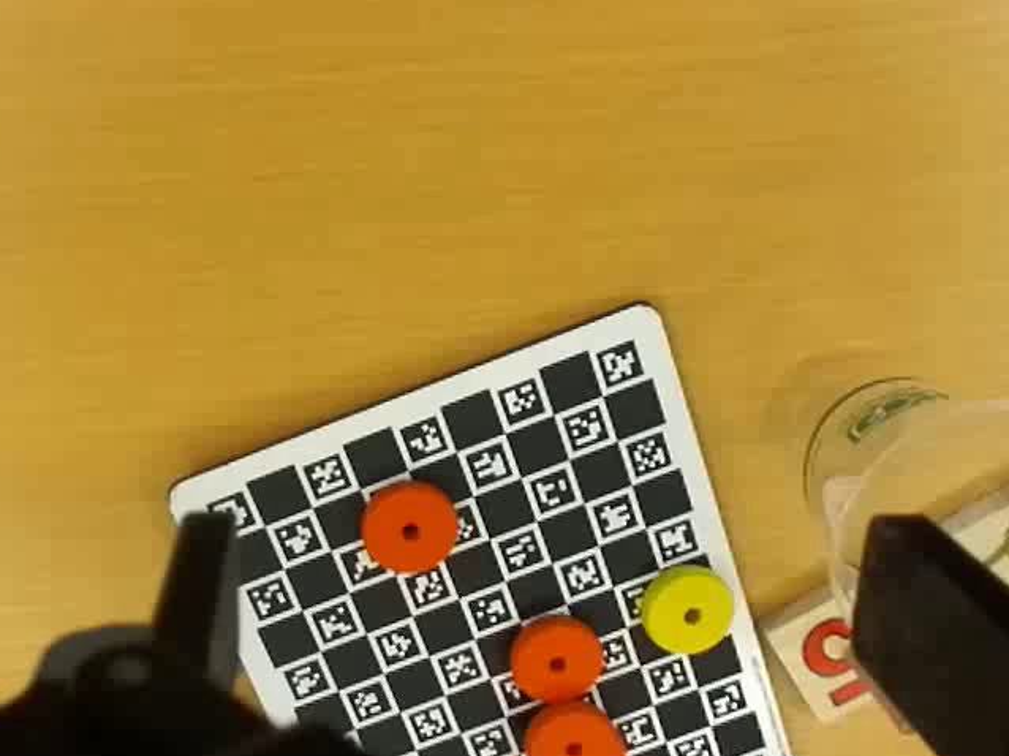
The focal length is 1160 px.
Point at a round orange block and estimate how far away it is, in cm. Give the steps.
Position in the image: (410, 516)
Opposite edges: (362, 537), (455, 519)
Size in the image = √((455 − 362)² + (537 − 519)²) = 95 px
Actual size ≈ 3.7 cm
Depth = focal length × actual size / size in the image = 1160 × 3.7 / 95 = 45.2 cm
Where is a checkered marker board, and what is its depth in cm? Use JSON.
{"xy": [551, 432], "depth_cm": 44.8}
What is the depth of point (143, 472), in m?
0.465
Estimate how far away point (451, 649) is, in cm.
47.4
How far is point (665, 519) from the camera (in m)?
0.462
